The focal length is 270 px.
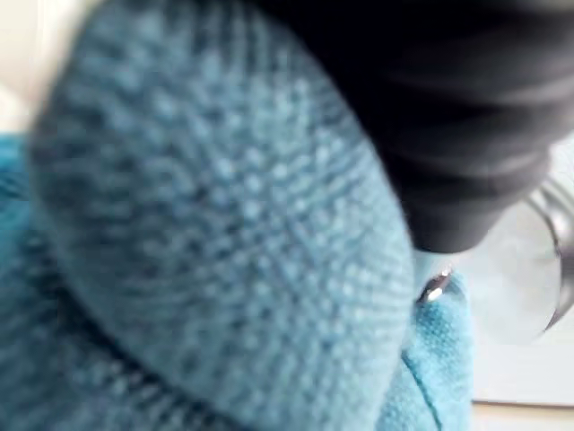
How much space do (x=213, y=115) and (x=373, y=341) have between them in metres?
0.043

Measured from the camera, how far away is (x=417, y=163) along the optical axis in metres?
0.047

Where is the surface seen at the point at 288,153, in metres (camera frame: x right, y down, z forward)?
(-0.001, -0.010, 0.038)

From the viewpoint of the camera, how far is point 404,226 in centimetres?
6.4

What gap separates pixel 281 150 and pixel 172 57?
1.8 cm

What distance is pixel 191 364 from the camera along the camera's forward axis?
0.118ft

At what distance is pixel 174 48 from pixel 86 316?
0.040m

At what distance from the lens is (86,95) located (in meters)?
0.034

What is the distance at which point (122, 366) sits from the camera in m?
0.040

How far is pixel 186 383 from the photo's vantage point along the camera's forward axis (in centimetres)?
3.7

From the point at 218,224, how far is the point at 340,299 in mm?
21

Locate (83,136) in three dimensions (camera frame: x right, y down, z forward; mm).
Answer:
(-27, -11, 34)

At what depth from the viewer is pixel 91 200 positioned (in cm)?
3.5

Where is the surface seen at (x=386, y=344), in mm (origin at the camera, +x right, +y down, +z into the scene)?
(19, 24, 55)

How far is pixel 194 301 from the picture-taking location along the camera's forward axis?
0.116 ft

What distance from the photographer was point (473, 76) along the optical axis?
3.6 centimetres
